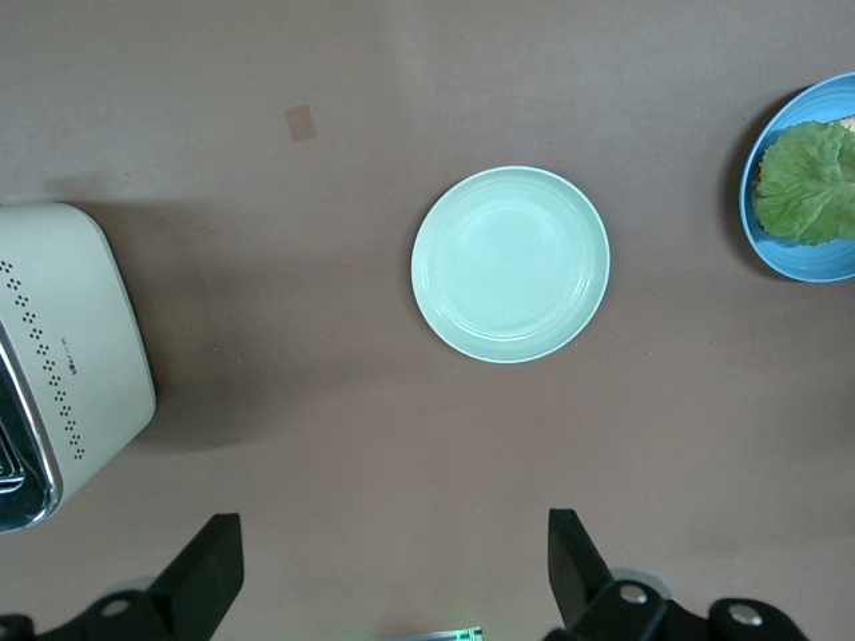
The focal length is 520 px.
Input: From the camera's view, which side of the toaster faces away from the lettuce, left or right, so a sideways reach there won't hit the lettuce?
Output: Left.
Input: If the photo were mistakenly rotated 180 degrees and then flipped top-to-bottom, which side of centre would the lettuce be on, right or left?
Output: Left.
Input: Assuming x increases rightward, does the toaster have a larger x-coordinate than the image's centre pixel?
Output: No.
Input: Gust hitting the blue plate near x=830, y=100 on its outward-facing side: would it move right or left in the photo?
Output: Left.
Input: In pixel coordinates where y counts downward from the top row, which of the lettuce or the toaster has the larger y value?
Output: The toaster.
